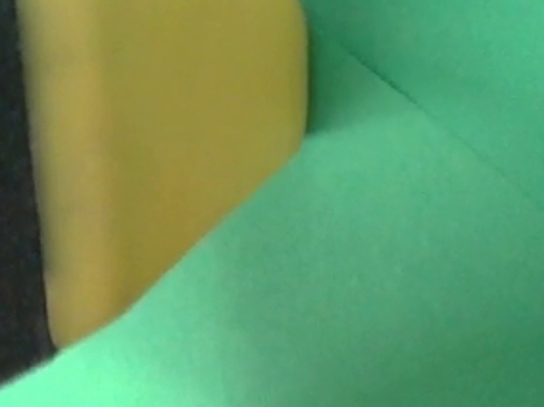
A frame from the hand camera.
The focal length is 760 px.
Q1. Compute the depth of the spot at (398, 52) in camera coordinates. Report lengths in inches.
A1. Roughly 2.9 inches

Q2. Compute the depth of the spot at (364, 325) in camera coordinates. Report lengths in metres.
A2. Roughly 0.079 metres

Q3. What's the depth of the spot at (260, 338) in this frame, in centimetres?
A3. Roughly 8.8 centimetres

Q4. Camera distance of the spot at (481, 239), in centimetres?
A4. Roughly 7.1 centimetres

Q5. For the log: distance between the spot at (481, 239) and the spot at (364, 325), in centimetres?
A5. Roughly 1.6 centimetres

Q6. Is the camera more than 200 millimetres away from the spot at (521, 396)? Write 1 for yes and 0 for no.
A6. 0

